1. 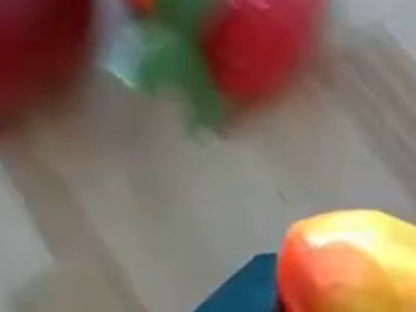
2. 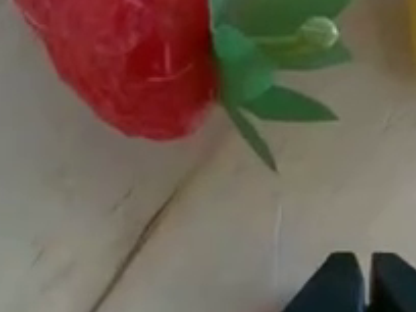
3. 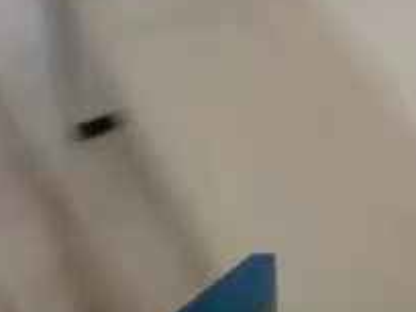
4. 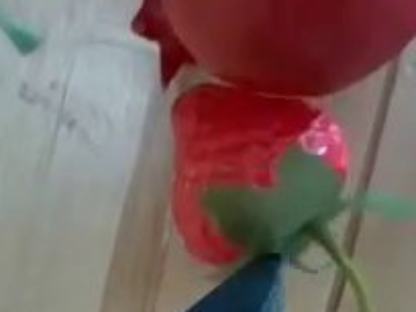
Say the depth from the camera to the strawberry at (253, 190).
10.3cm
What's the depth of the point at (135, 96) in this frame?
13.1cm
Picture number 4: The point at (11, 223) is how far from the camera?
13.3cm
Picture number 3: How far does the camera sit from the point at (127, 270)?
38.8cm
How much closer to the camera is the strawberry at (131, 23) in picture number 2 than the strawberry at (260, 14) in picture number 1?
3.2cm
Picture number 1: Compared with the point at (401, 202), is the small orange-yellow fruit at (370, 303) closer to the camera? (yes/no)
Yes
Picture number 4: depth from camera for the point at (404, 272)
13.1cm
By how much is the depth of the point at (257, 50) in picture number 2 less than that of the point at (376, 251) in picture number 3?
15.9cm
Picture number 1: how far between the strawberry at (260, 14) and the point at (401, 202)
4.6cm
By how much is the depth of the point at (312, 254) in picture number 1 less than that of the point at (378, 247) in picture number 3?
16.3cm
